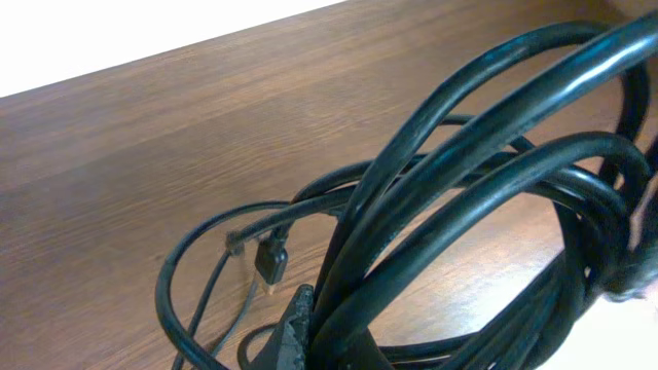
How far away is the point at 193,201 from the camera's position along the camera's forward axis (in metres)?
0.434

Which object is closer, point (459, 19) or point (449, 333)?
point (449, 333)

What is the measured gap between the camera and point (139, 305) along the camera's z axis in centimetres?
37.9

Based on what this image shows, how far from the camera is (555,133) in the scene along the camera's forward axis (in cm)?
54.3

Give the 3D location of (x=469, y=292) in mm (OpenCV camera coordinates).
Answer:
(179, 137, 426)

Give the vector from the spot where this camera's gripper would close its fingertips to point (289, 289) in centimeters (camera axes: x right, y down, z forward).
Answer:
(-4.8, 9.2, 30.8)

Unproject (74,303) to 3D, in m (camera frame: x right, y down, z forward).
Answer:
(-0.288, 0.133, 0.372)

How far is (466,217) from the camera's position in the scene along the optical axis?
2.71 inches

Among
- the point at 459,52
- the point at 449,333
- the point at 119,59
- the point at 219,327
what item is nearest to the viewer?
the point at 219,327

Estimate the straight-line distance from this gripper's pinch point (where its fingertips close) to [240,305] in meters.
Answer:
0.331

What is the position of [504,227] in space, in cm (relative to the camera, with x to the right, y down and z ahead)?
(24.5, 5.9, 46.7)

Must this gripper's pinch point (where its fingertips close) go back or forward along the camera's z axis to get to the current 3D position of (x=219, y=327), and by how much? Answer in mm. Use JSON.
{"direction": "forward", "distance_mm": 284}

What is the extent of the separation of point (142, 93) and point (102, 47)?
7.9cm

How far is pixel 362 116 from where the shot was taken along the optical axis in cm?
51.4

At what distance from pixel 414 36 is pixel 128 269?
57.3cm

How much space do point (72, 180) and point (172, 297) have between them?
0.680 ft

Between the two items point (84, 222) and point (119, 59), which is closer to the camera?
point (84, 222)

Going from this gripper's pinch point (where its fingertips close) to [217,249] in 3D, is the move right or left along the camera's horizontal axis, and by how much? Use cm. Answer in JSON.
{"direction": "left", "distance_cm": 13.8}

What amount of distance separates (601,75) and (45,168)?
558 mm

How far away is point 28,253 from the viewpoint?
388 millimetres

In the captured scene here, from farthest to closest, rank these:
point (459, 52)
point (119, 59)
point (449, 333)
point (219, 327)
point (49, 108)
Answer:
point (459, 52), point (119, 59), point (49, 108), point (449, 333), point (219, 327)

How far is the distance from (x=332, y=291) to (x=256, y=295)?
347mm

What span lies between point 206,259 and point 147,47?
13.35 inches

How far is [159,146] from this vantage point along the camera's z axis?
0.459 meters

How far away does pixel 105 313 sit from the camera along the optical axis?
0.372 meters

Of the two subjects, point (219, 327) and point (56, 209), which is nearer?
point (219, 327)

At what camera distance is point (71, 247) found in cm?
39.5
